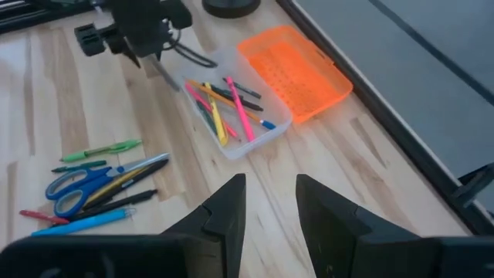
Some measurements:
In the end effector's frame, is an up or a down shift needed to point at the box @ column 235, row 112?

down

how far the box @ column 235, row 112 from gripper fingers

about 36 cm

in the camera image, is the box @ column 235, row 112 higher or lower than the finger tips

higher

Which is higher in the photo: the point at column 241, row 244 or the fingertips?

the fingertips

